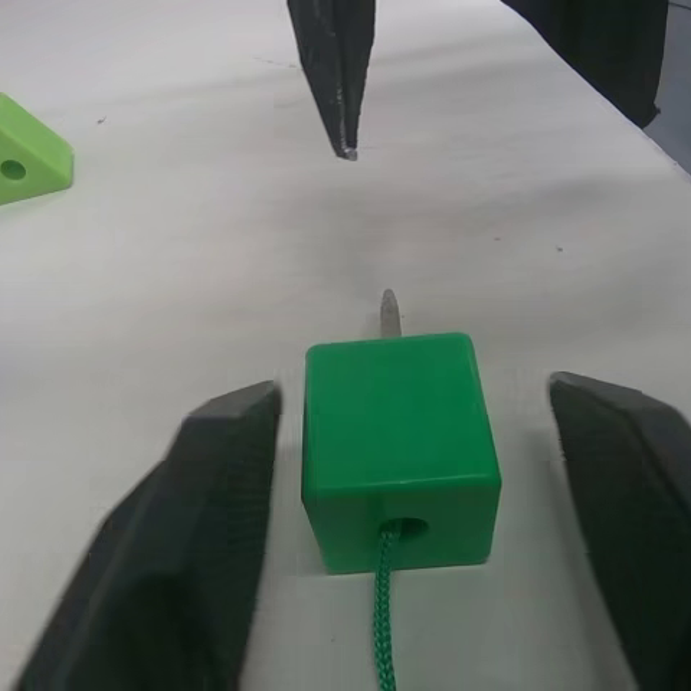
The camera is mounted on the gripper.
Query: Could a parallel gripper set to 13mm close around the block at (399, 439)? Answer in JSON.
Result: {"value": false}
